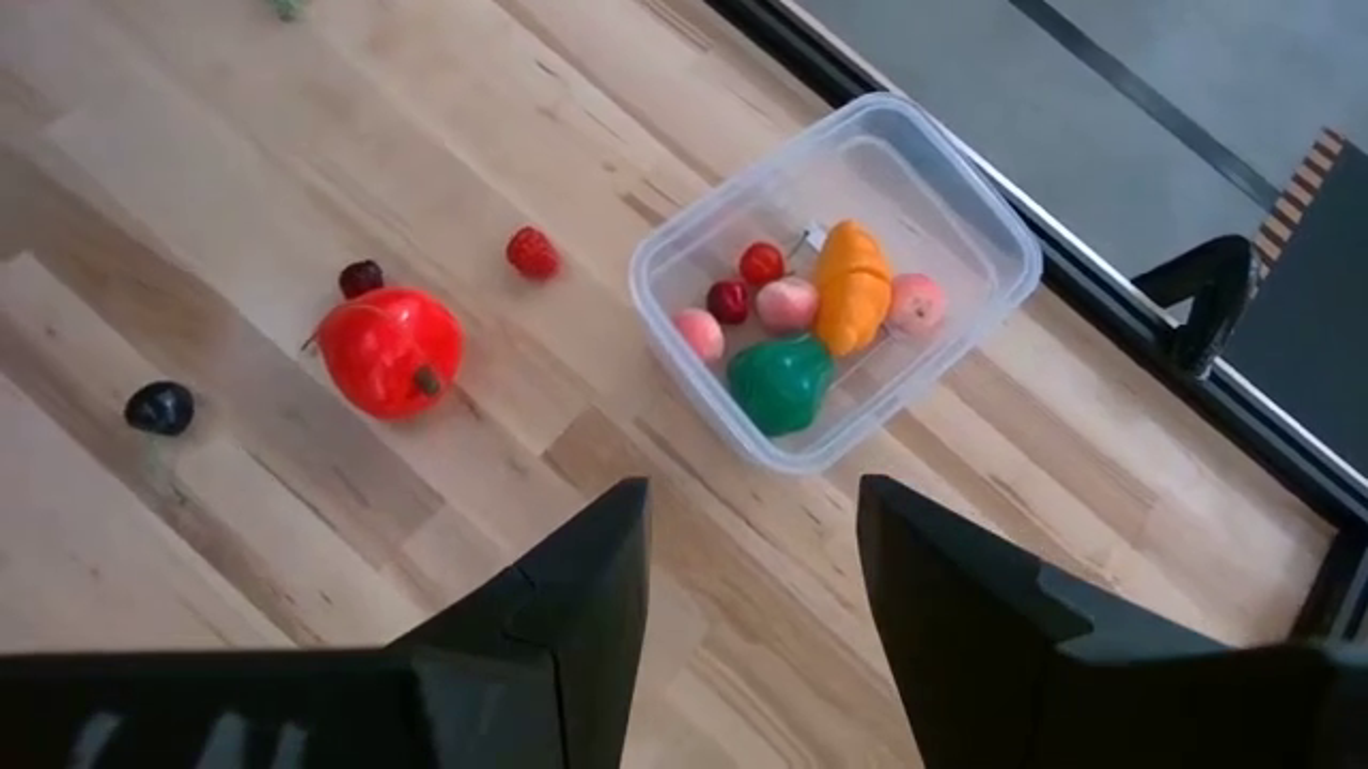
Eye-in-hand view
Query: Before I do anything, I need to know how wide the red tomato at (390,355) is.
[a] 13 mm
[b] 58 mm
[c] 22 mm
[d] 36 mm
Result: b
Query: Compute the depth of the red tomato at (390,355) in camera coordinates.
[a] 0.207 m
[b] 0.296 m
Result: b
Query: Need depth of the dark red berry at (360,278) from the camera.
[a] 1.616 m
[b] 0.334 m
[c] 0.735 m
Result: b
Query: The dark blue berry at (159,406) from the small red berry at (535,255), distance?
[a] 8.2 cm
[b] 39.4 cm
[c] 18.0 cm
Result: c
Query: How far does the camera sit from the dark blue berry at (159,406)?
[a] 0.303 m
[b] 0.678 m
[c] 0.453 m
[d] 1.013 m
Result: a
